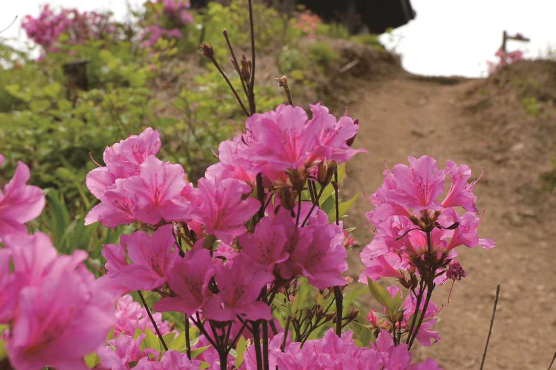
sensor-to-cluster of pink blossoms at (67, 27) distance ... 405 centimeters
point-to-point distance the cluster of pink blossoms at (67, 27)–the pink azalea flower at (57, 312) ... 387 centimeters
